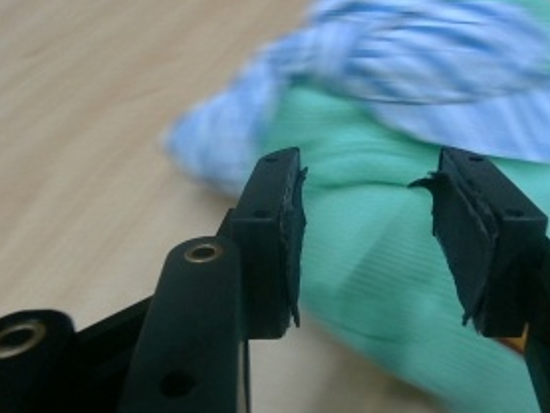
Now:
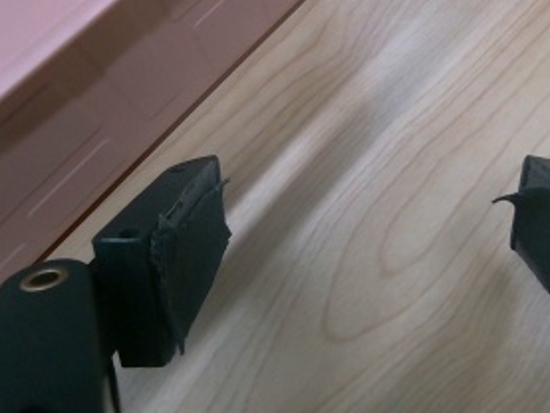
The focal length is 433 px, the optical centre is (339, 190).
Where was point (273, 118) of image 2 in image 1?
out of view
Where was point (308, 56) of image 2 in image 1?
out of view
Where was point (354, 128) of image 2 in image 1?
out of view
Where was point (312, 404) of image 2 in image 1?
out of view
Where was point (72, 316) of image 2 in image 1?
on the gripper
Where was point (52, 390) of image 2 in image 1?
on the gripper
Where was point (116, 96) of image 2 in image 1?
out of view
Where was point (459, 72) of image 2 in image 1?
out of view
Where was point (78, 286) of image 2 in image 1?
on the gripper
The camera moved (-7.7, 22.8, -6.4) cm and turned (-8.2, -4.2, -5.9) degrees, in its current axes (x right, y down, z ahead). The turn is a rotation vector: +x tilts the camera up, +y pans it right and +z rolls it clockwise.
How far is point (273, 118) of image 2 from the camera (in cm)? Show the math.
Same point in image 1: out of view, so can't triangulate
Estimated depth ≈ 13.5 cm
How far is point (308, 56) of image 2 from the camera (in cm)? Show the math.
Same point in image 1: out of view, so can't triangulate
Estimated depth ≈ 14.3 cm
